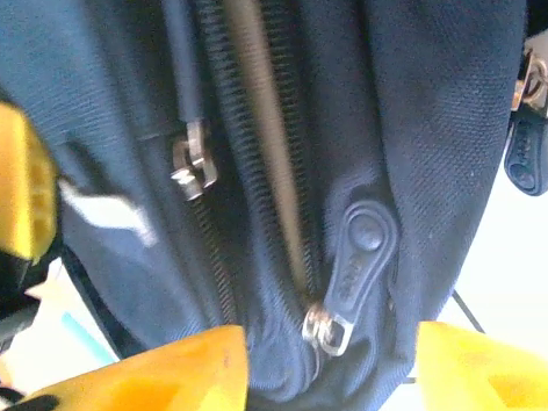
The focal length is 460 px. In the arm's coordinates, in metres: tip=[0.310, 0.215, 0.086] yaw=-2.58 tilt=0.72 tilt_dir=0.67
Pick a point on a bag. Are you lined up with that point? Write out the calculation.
Bag: pixel (119, 22)
Where the gripper would land if lowered vertically: (381, 297)
Error right in the picture ≈ -0.050 m
Error up in the picture ≈ 0.059 m
Picture right, in the arm's axes = (cos(yaw), sin(yaw)) = (cos(-2.58), sin(-2.58)) = (-0.846, -0.533)
Picture up, in the arm's axes = (-sin(yaw), cos(yaw)) = (0.533, -0.846)
Move = error right × picture right + error up × picture up = -0.050 × (-0.846, -0.533) + 0.059 × (0.533, -0.846) = (0.074, -0.023) m
Goal = tip + move = (0.310, 0.215) + (0.074, -0.023) = (0.384, 0.192) m
Distance to move = √(0.074² + (-0.023)²) = 0.077 m
Lined up (within 0.02 m)? 0.077 ≥ 0.02, so no
